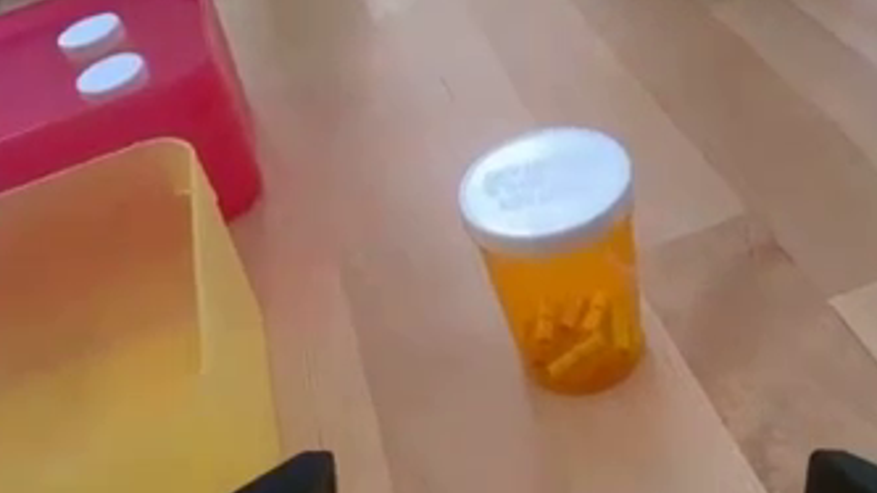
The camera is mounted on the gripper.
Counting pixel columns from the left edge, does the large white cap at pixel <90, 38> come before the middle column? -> yes
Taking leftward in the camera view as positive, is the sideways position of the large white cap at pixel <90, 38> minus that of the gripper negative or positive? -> positive
